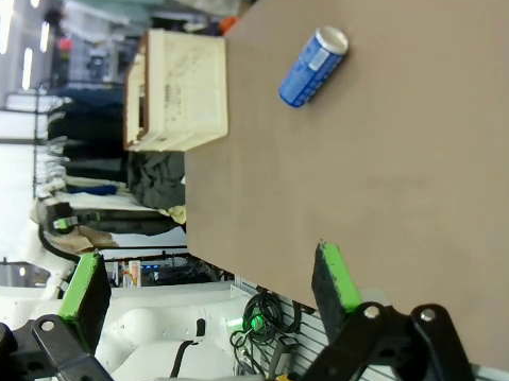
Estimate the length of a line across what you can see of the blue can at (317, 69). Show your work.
Physical size: about 4.8 cm
Edge pixels: (299, 57), (327, 76)
Size in pixels = sqrt((327 - 299)^2 + (76 - 57)^2) = 34 px
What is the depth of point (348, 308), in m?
0.100
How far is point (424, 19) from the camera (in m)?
0.367
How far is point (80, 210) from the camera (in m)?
1.806
